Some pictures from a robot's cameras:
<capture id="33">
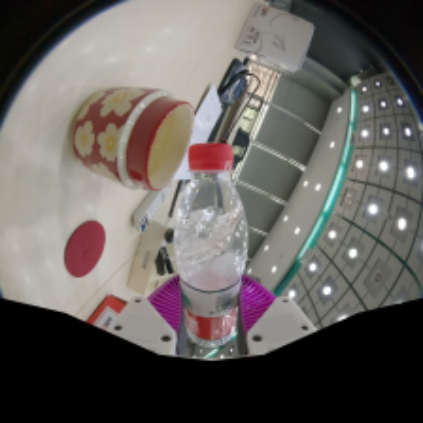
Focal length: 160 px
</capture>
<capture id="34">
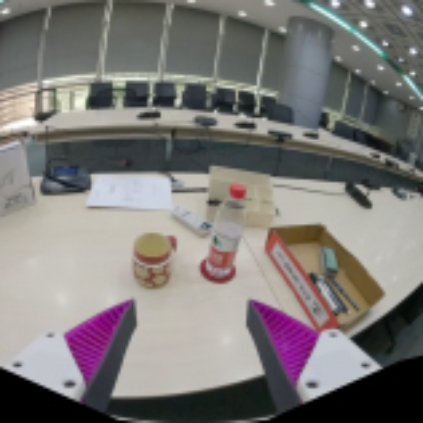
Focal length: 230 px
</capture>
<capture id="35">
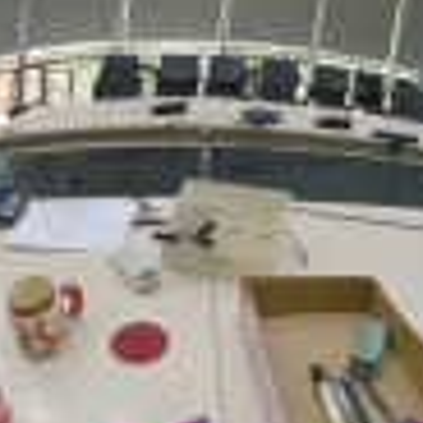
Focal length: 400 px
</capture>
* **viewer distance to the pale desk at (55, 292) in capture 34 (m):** 0.40
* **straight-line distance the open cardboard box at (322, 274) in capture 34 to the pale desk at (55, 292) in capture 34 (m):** 0.68
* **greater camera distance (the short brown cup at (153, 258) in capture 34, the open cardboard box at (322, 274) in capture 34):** open cardboard box
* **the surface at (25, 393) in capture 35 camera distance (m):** 0.46
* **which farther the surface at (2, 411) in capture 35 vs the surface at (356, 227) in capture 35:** surface at (356, 227) in capture 35
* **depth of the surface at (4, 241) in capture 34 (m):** 0.47
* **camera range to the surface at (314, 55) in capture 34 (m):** 3.41
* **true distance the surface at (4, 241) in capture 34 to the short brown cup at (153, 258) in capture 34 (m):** 0.49
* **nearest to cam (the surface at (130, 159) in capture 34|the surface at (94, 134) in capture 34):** surface at (94, 134) in capture 34
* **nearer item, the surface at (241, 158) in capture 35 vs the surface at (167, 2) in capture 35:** surface at (241, 158) in capture 35
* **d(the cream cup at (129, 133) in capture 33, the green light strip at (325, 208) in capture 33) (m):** 3.80
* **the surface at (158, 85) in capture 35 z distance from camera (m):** 4.69
